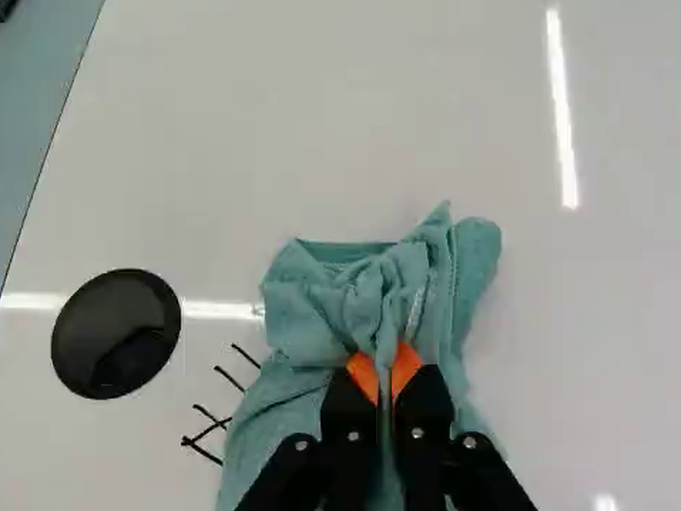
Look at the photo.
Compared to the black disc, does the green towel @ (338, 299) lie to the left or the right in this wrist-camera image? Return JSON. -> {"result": "right"}
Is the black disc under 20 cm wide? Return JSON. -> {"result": true}
